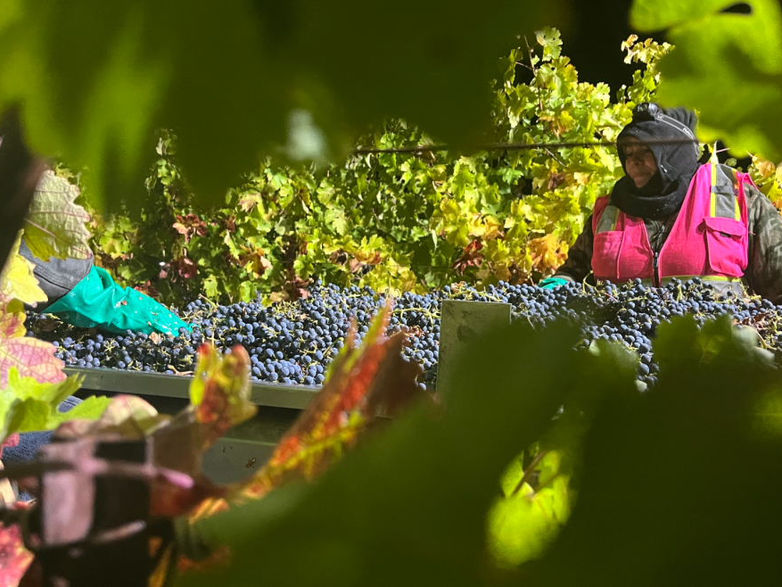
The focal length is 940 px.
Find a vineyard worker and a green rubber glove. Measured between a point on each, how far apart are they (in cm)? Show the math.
Vineyard worker: pixel (685, 220), depth ≈ 225.6 cm
Green rubber glove: pixel (113, 307), depth ≈ 208.6 cm
Gap in the image plane ≈ 133.7 cm
Depth gap = 225.6 - 208.6 = 17.0 cm
Straight-line distance = √(gap in the image plane² + depth gap²) = √(133.7² + 17.0²) = 134.8 cm
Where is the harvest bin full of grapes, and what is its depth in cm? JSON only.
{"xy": [423, 324], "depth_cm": 205.4}
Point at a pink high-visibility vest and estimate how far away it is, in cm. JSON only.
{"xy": [687, 240], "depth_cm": 225.1}
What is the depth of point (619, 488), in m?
0.558
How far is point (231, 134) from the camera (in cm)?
58.8
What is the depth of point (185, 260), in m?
2.823
